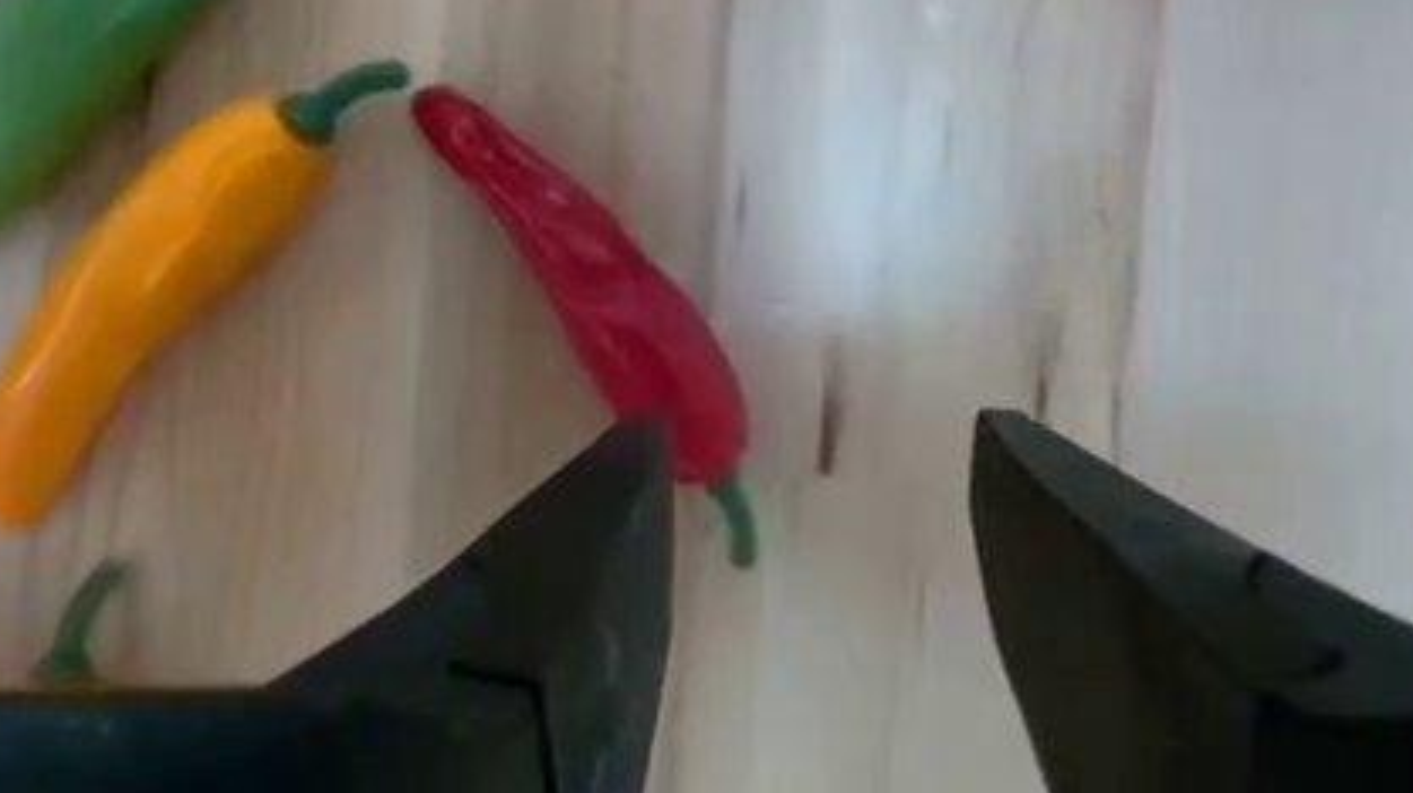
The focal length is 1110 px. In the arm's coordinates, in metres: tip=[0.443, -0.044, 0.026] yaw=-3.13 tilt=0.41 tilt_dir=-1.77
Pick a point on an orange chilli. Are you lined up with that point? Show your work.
Orange chilli: at (157, 286)
Going straight down, the gripper lands at: (785, 438)
Gap right in the image ≈ -0.069 m
Gap up in the image ≈ 0.017 m
Image right, in the arm's axes = (cos(yaw), sin(yaw)) = (cos(-3.13), sin(-3.13)) = (-1.000, -0.012)
Image up, in the arm's axes = (-sin(yaw), cos(yaw)) = (0.012, -1.000)
Move = gap right × image right + gap up × image up = -0.069 × (-1.000, -0.012) + 0.017 × (0.012, -1.000) = (0.069, -0.016) m
New position = tip + move = (0.443, -0.044) + (0.069, -0.016) = (0.512, -0.060) m
Distance to move = √(0.069² + (-0.016)²) = 0.071 m
Lined up (within 0.02 m)? 0.071 ≥ 0.02, so no
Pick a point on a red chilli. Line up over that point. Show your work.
Red chilli: at (587, 289)
Going straight down, the gripper lands at: (785, 438)
Gap right in the image ≈ -0.024 m
Gap up in the image ≈ 0.017 m
Image right, in the arm's axes = (cos(yaw), sin(yaw)) = (cos(-3.13), sin(-3.13)) = (-1.000, -0.012)
Image up, in the arm's axes = (-sin(yaw), cos(yaw)) = (0.012, -1.000)
Move = gap right × image right + gap up × image up = -0.024 × (-1.000, -0.012) + 0.017 × (0.012, -1.000) = (0.024, -0.017) m
New position = tip + move = (0.443, -0.044) + (0.024, -0.017) = (0.467, -0.061) m
Distance to move = √(0.024² + (-0.017)²) = 0.029 m
Lined up to begin with (within 0.02 m)? 0.029 ≥ 0.02, so no
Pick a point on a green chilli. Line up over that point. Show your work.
Green chilli: at (69, 35)
Going straight down, the gripper lands at: (785, 438)
Gap right in the image ≈ -0.079 m
Gap up in the image ≈ 0.043 m
Image right, in the arm's axes = (cos(yaw), sin(yaw)) = (cos(-3.13), sin(-3.13)) = (-1.000, -0.012)
Image up, in the arm's axes = (-sin(yaw), cos(yaw)) = (0.012, -1.000)
Move = gap right × image right + gap up × image up = -0.079 × (-1.000, -0.012) + 0.043 × (0.012, -1.000) = (0.080, -0.042) m
New position = tip + move = (0.443, -0.044) + (0.080, -0.042) = (0.523, -0.086) m
Distance to move = √(0.080² + (-0.042)²) = 0.090 m
Lined up to begin with (within 0.02 m)? 0.090 ≥ 0.02, so no
